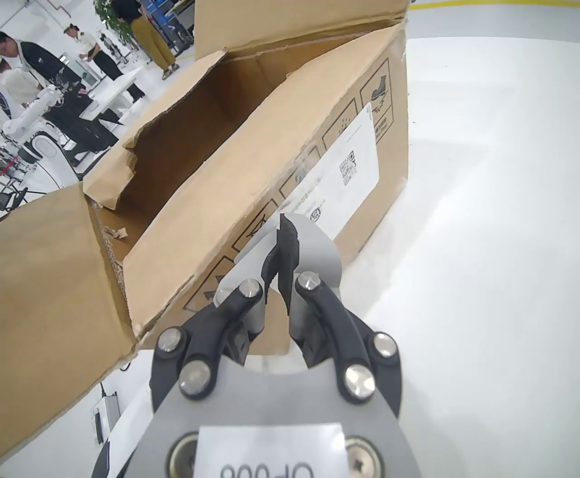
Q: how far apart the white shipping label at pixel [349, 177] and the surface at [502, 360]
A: Approximately 17.8 centimetres
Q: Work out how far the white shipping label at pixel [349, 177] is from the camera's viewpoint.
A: Approximately 16.1 centimetres
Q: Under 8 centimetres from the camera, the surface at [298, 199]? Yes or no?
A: No
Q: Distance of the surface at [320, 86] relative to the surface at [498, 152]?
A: Approximately 22.6 centimetres
